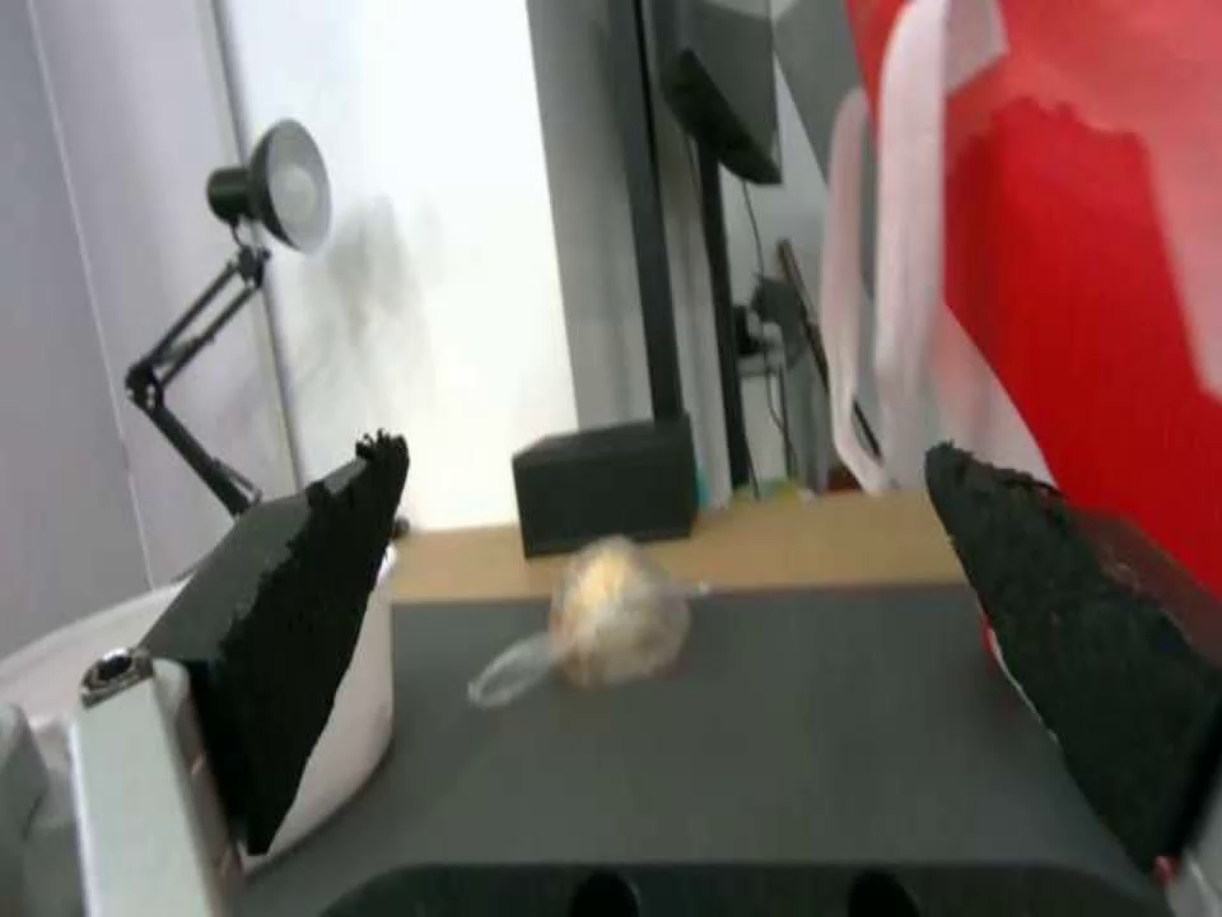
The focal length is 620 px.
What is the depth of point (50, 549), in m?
1.018
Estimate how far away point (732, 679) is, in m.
0.418
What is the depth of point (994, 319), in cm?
18.9
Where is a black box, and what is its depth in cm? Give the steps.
Position in the image: (587, 485)
Opposite edges: (517, 498), (695, 475)
Apparent span = sqrt((695 - 517)^2 + (498 - 475)^2) = 179 px
Real span: about 20.8 cm
Distance = focal length * real span / apparent span = 620 * 20.8 / 179 = 72.0 cm
